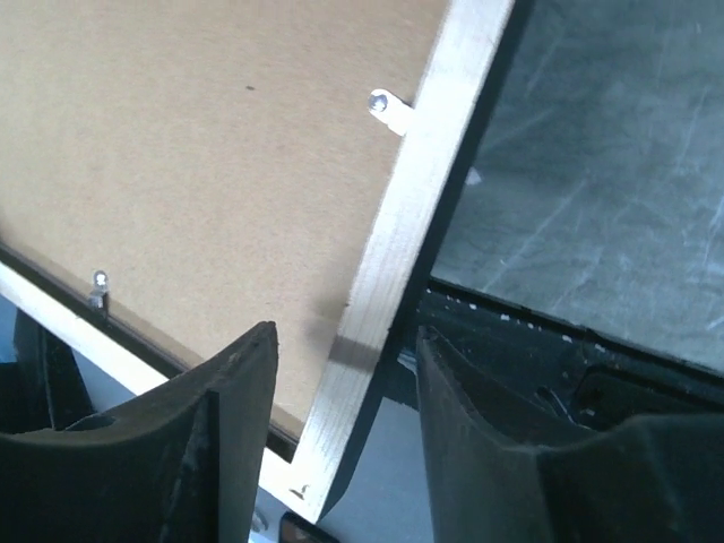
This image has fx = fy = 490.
What depth would a depth sensor at the camera report for the spot at pixel (272, 198)? Answer in cm. Format: JSON
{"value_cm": 16.6}

Assess if the spot at pixel (370, 488) is at a larger distance from the camera than the spot at pixel (261, 87). Format: JSON
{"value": true}

Are the camera and the spot at pixel (432, 351) separated by more than 18 cm? Format: JSON
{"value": false}

Which one is farther, camera-wise: the spot at pixel (634, 411) or the spot at pixel (386, 505)? Format: JSON
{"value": "spot at pixel (386, 505)"}

The spot at pixel (542, 337) closer than 61 cm to the lens? Format: JSON
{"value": true}

